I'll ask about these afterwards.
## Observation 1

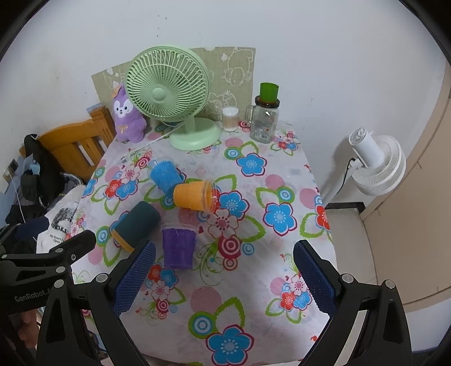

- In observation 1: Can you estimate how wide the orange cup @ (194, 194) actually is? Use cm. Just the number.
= 6.4
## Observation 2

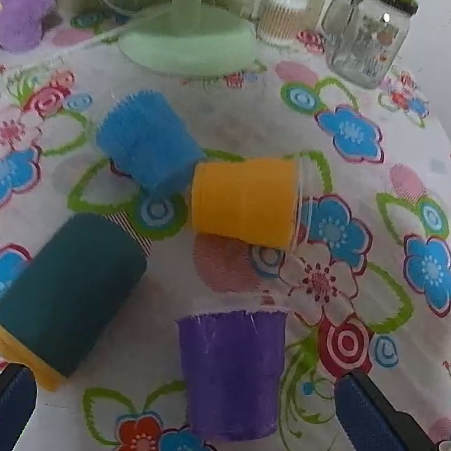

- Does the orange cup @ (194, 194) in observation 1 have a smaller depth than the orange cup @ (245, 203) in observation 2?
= Nope
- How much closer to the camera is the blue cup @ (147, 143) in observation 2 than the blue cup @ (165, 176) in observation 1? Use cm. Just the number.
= 13.3
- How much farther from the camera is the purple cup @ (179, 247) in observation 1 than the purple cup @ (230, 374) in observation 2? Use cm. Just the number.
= 9.8
